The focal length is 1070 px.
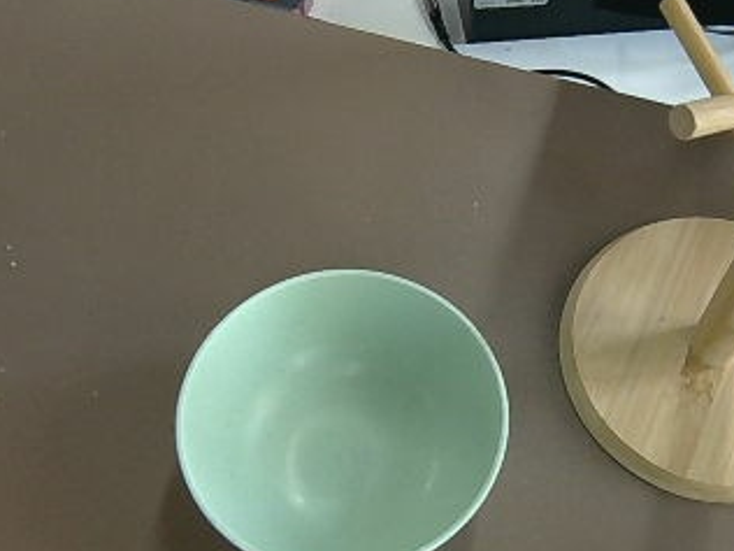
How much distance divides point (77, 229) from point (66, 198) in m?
0.02

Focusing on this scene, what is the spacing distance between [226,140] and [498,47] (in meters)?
0.25

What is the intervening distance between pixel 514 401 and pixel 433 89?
18.9cm

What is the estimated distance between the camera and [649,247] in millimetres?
532

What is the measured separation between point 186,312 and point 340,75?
0.531 feet

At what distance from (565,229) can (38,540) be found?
288 mm

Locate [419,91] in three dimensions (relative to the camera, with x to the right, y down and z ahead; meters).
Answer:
(0.029, -0.101, 0.596)

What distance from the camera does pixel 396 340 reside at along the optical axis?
0.48m

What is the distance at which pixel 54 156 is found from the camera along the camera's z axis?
0.58m

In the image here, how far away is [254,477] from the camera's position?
468 mm

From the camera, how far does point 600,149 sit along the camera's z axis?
1.889 feet

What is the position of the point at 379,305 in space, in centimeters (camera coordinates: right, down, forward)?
(0.6, 1.3, 47.8)

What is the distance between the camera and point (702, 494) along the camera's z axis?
477mm

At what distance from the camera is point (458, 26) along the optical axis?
751 mm

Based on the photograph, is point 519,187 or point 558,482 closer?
point 558,482

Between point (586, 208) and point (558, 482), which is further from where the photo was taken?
point (586, 208)

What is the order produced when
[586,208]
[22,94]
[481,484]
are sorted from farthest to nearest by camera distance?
[22,94] → [586,208] → [481,484]

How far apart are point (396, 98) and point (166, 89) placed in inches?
4.82

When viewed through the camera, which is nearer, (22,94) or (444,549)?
(444,549)

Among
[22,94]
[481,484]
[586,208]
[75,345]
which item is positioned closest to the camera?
[481,484]

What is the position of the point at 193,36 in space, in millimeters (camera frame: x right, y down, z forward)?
(-94, -132, 614)

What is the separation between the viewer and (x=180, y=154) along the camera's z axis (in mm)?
577

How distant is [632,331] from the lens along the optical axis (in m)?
0.51
